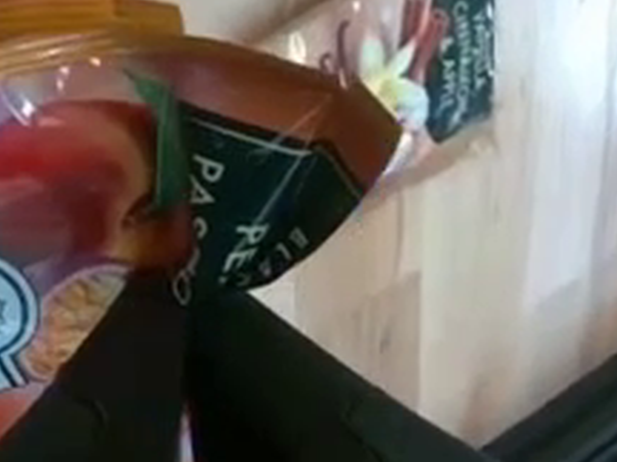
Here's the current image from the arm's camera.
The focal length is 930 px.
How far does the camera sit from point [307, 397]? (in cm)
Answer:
around 7.6 cm
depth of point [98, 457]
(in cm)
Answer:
around 6.4 cm
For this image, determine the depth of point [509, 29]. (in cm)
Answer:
around 24.2 cm
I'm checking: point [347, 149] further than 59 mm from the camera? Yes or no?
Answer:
yes
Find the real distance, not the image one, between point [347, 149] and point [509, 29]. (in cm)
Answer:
around 15.5 cm
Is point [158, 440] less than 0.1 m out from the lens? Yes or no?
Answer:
yes
